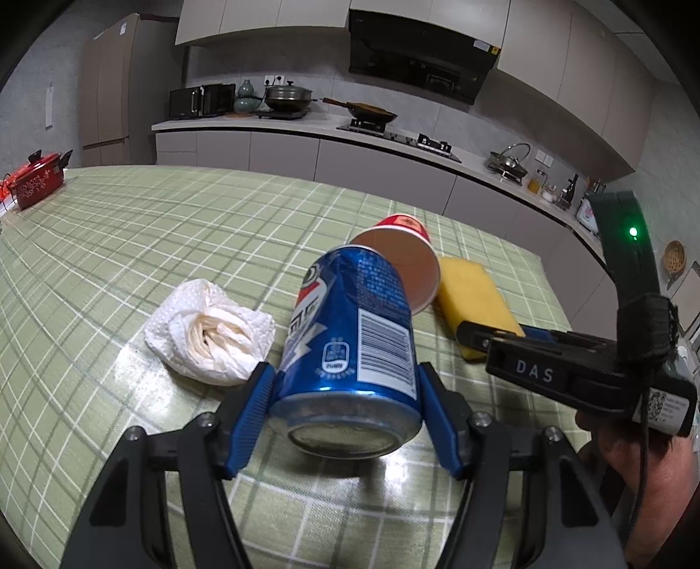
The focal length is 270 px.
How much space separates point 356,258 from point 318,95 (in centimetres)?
201.3

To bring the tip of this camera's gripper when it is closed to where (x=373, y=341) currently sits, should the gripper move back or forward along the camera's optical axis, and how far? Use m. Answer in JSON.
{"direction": "back", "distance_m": 0.029}

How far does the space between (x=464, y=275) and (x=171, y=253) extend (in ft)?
0.920

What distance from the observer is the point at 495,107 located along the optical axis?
1273mm

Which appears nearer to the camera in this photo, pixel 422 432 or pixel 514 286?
pixel 422 432

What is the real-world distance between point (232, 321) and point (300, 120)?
1.693 m

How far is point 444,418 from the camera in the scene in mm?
76

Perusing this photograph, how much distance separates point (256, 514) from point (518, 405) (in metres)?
0.192

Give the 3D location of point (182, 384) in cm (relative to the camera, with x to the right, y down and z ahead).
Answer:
(-9.7, 5.3, 13.5)

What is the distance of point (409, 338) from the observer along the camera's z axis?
0.383ft

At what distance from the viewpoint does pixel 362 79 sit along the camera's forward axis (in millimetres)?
1393

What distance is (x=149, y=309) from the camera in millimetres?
168

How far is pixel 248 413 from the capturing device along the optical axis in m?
0.078

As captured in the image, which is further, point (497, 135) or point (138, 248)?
point (497, 135)

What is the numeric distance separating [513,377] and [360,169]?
1.456m

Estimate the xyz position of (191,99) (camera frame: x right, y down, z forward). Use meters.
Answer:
(-1.051, -1.385, 1.246)

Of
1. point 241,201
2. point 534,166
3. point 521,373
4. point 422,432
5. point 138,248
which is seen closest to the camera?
point 521,373

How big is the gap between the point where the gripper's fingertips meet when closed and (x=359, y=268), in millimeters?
50

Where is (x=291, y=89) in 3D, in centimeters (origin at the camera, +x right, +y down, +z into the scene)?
(-32.3, -133.6, 130.4)

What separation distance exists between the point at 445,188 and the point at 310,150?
2.575ft

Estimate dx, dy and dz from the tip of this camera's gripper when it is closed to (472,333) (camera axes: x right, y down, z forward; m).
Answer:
(0.091, -0.010, 0.037)

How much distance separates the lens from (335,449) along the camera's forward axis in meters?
0.103

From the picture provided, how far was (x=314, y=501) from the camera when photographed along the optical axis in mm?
102

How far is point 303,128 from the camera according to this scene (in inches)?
49.83

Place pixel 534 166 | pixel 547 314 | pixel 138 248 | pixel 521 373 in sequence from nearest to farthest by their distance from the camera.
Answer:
1. pixel 521 373
2. pixel 138 248
3. pixel 547 314
4. pixel 534 166

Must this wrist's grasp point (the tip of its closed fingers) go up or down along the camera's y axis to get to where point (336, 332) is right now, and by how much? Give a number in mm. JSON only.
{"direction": "up", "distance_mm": 21}

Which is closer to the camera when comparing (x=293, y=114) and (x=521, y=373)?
(x=521, y=373)
